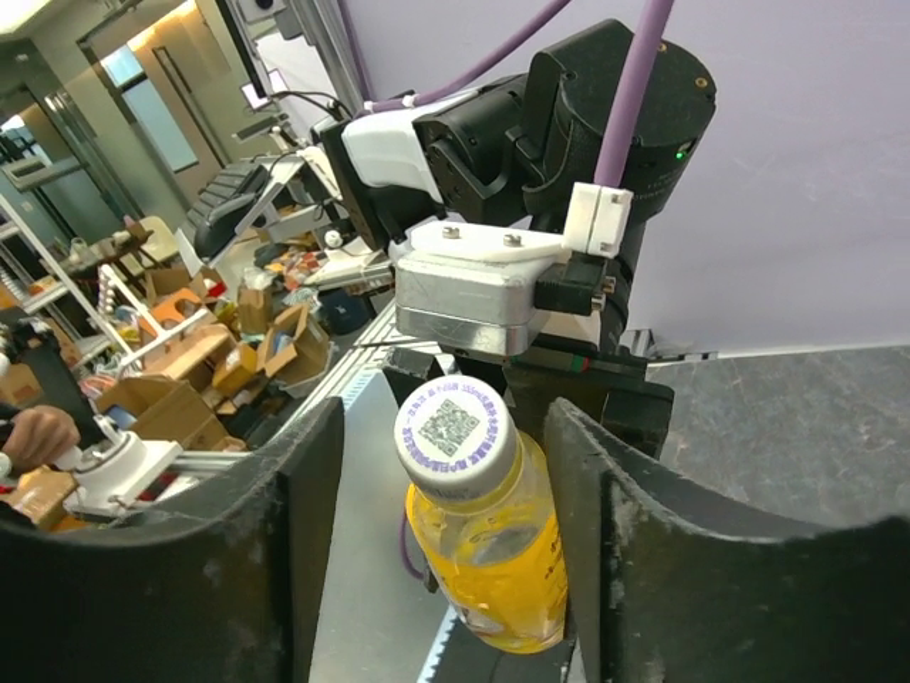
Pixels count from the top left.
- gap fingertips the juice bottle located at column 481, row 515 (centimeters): 3.1
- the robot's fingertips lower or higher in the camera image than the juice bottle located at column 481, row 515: higher
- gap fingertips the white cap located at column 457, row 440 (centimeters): 1.6
